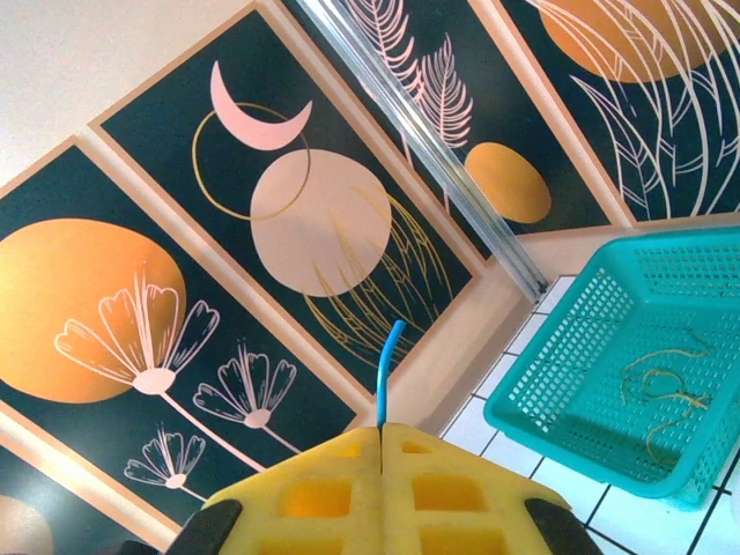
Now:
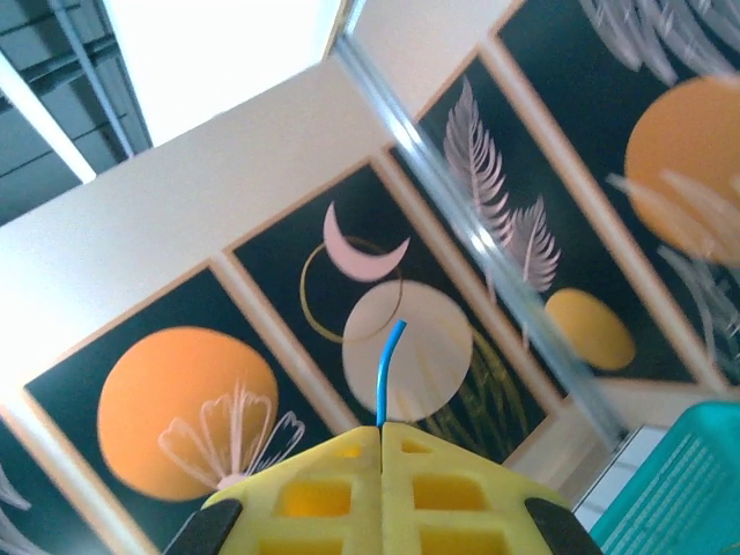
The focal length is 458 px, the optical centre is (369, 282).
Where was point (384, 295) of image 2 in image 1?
[291, 166]
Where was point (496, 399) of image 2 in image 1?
[420, 266]
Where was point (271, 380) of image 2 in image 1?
[174, 269]
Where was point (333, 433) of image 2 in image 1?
[253, 317]
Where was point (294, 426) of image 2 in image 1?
[207, 314]
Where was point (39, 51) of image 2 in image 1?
out of view
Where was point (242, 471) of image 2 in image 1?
[157, 365]
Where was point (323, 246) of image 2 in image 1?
[212, 115]
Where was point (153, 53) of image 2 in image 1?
out of view
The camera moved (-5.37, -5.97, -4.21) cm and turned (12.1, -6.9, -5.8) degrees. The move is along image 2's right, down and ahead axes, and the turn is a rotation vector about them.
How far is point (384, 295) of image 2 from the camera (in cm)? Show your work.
Same point in image 1: (291, 166)
Lens distortion: small
Without the rotation = (291, 166) rotated by (-12.1, 6.9, 5.8) degrees = (355, 262)
Shift in y = 262 - 295 = -33 px
Pixels from centre = 262 - 282 = -20 px
Depth = (focal length × move down - pixels from centre × move ahead) / shift = (458 × (-5.97) - (-20) × (-4.21)) / (-33) = (-2734.26 - 84.2) / (-33) = -2818.46 / (-33) = 85.4 cm
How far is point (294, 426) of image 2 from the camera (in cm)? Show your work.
Same point in image 1: (207, 314)
Lens distortion: small
Without the rotation = (207, 314) rotated by (-12.1, 6.9, 5.8) degrees = (255, 397)
Shift in x = 255 - 294 = -39 px
Pixels from centre = 255 - 369 = -114 px
Depth = (focal length × move right - pixels from centre × move ahead) / shift = (458 × (-5.37) - (-114) × (-4.21)) / (-39) = (-2459.46 - 479.94) / (-39) = -2939.4 / (-39) = 75.4 cm
